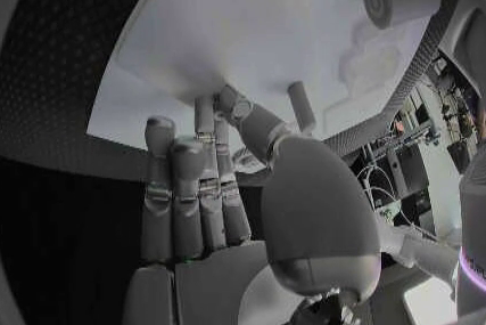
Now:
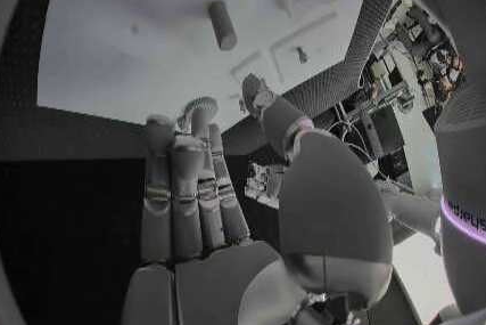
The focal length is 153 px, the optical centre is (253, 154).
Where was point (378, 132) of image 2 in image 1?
[404, 172]
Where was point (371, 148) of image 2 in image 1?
[396, 189]
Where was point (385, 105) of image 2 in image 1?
[411, 143]
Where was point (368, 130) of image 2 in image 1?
[393, 169]
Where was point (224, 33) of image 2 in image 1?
[308, 121]
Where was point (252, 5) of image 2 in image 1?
[320, 80]
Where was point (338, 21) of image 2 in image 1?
[383, 87]
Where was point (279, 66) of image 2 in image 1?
[326, 122]
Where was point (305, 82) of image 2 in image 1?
[343, 131]
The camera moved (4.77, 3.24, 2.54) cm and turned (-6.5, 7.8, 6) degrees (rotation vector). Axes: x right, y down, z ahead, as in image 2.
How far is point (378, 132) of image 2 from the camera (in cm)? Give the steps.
Same point in image 1: (404, 172)
Lens distortion: too large to triangulate
Depth by eye ≈ 106.5 cm
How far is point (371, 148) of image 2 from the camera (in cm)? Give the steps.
Same point in image 1: (396, 189)
Lens distortion: too large to triangulate
Depth by eye ≈ 105.4 cm
